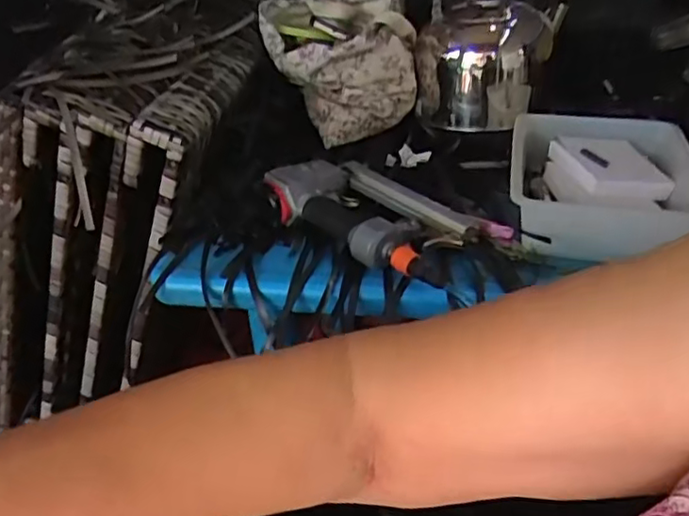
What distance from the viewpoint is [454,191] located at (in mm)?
859

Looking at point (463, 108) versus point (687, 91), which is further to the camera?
point (463, 108)

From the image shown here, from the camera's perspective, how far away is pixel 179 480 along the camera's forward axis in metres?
0.271

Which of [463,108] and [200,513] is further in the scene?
[463,108]

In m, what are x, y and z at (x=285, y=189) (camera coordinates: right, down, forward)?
(-0.072, -0.082, 0.759)

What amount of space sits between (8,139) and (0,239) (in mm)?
160

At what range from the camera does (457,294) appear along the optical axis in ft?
2.160

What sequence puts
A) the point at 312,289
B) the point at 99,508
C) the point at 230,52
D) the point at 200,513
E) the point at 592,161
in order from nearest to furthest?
the point at 99,508, the point at 200,513, the point at 312,289, the point at 592,161, the point at 230,52

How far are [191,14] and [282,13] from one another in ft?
0.491

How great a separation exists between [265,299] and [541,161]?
0.444m

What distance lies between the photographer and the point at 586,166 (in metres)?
0.795

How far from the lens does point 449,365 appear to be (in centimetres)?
28.4

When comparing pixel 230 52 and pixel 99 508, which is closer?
pixel 99 508

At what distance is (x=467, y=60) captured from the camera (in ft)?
2.985

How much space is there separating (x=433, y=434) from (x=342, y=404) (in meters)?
0.045

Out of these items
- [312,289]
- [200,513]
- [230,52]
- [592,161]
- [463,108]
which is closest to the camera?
[200,513]

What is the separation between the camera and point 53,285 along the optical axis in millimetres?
880

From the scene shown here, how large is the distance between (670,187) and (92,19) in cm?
85.8

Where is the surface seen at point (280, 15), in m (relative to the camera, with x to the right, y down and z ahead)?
(-0.104, -0.391, 1.024)

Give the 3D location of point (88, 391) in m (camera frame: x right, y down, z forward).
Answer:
(-0.407, 0.212, 0.983)

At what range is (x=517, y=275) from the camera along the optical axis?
703 mm

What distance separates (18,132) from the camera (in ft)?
2.561

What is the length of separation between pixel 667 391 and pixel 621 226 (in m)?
0.517
